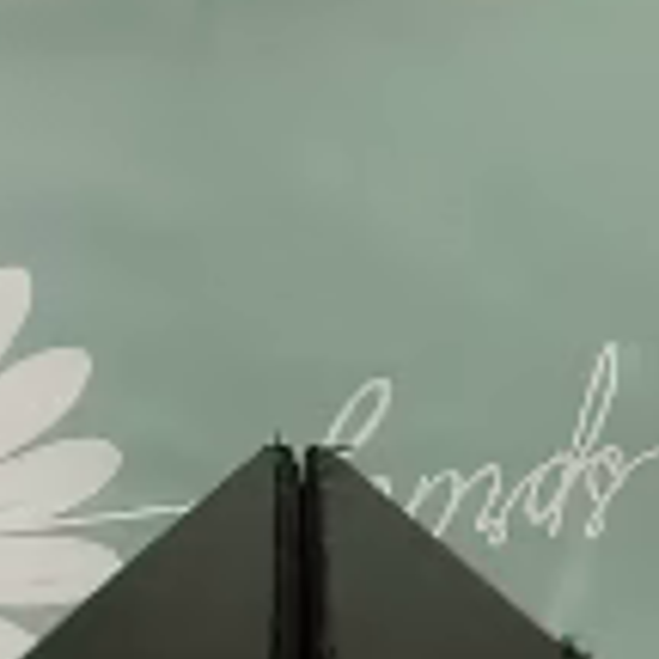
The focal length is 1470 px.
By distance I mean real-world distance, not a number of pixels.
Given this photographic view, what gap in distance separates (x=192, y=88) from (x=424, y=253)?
0.214ft

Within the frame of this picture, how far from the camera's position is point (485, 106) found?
1.059ft

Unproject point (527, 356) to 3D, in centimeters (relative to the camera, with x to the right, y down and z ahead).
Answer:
(4.5, 0.6, 33.6)

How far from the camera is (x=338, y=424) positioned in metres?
0.31

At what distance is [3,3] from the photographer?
26.5 cm

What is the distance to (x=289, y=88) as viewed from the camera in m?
0.30

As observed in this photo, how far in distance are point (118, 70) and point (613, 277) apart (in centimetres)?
13.2

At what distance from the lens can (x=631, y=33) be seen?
342 millimetres

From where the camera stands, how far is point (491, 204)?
32.6 centimetres

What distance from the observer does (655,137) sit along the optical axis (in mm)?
350

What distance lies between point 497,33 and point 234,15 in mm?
65

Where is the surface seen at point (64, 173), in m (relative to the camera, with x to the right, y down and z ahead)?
(-0.050, -0.029, 0.275)

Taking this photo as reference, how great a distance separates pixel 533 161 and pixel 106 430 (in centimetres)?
11.6

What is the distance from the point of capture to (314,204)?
0.994 feet

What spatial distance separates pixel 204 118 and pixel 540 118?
0.276 feet

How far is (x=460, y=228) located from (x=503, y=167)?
0.058ft

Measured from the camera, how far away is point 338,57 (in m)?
0.30

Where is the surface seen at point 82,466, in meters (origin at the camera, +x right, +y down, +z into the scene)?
(-0.047, 0.026, 0.282)
